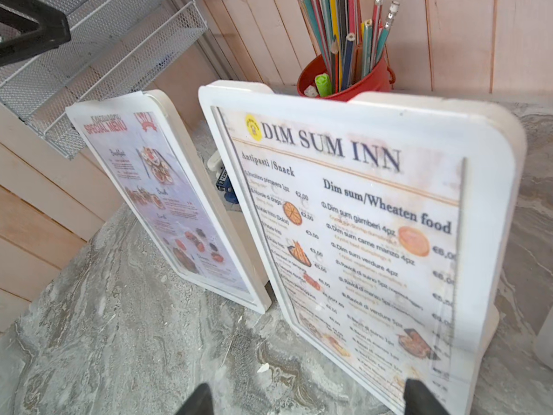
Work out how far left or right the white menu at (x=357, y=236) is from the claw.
2.0 centimetres to the right
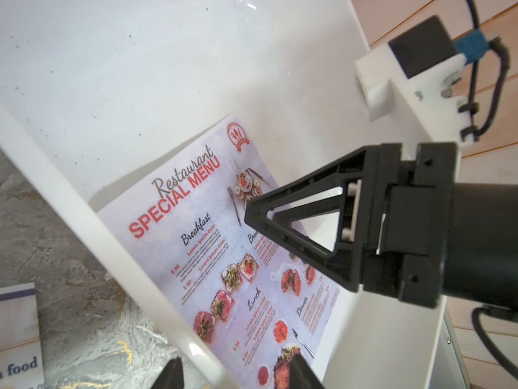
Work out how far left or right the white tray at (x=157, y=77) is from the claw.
5.2 centimetres to the left
